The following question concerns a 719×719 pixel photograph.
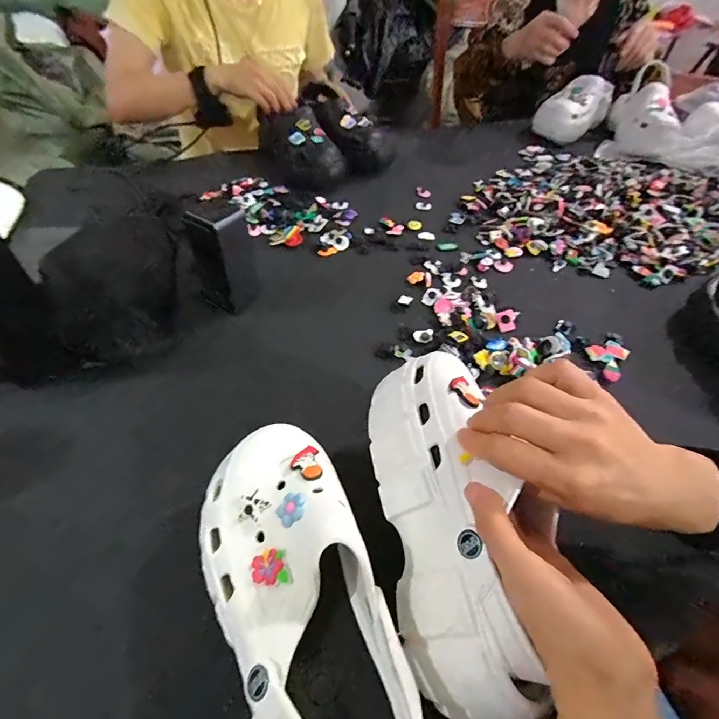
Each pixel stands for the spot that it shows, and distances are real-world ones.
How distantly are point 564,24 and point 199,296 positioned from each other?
0.819m

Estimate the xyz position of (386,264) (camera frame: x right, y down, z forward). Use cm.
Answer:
(4.0, -14.1, 60.7)

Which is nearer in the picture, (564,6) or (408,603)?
(408,603)

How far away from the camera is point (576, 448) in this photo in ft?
0.743

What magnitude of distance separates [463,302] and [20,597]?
1.947 feet

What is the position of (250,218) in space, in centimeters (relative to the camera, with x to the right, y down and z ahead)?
(-17.6, -22.8, 65.5)

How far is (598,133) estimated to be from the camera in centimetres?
100.6

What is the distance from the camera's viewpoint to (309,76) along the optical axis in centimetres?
96.1

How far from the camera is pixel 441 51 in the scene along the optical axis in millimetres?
1498

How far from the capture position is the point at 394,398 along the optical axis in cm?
33.2

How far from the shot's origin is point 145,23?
75.2 centimetres

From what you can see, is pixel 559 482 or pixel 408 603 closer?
pixel 559 482

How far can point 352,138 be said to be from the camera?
75.8cm

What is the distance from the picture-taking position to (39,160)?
1.125 metres

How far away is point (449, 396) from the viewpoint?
1.020 feet

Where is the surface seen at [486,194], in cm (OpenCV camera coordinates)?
(23.8, -30.8, 76.0)

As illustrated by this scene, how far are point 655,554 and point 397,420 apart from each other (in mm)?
218

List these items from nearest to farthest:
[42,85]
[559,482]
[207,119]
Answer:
[559,482]
[207,119]
[42,85]

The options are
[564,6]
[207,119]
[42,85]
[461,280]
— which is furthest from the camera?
[42,85]

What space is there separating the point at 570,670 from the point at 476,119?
148.3 cm

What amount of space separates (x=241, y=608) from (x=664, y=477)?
278mm

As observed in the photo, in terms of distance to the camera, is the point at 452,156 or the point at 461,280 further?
the point at 452,156

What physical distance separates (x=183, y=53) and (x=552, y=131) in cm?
81.0
